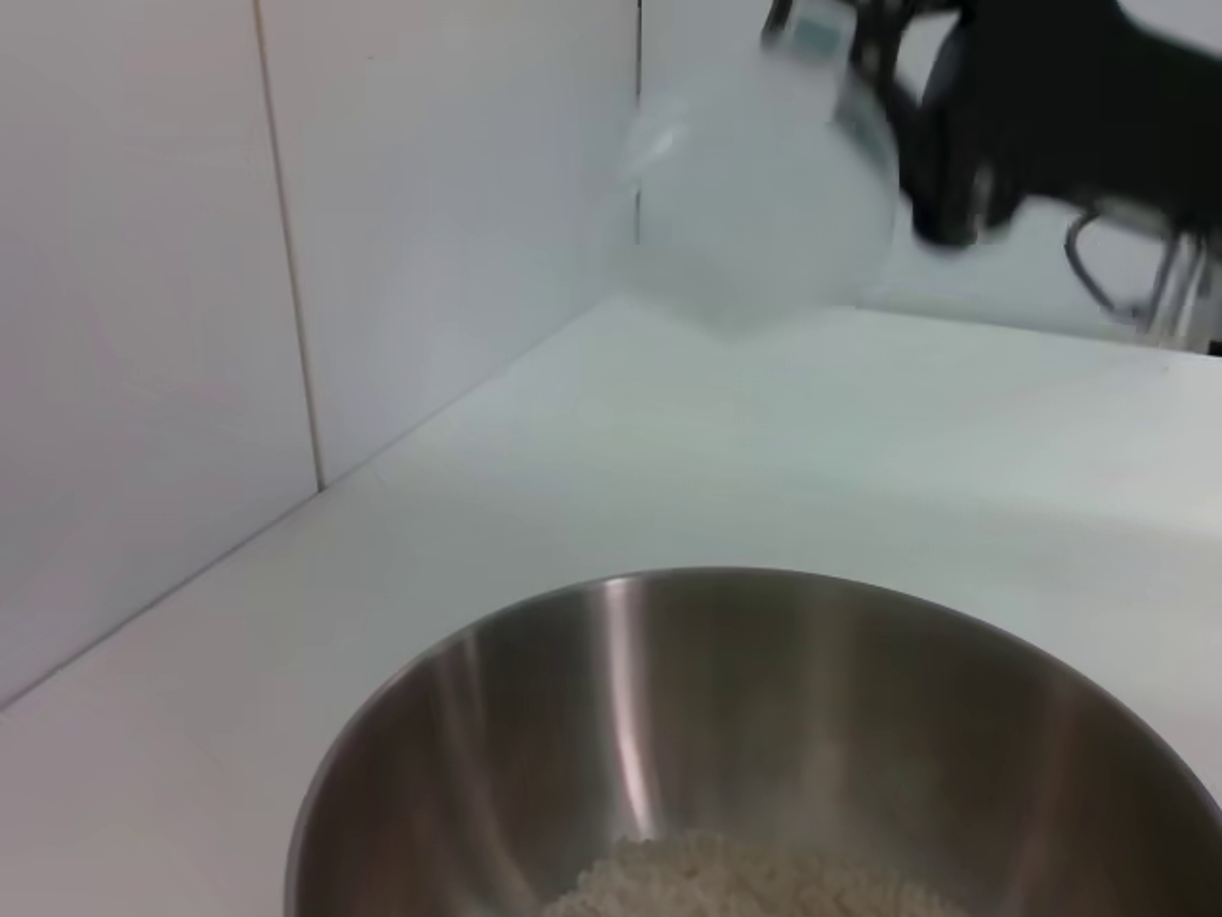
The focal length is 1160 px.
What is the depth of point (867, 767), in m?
0.379
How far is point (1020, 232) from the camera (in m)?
0.793
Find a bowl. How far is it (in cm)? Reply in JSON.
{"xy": [631, 709], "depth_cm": 38.4}
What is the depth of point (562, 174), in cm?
77.1
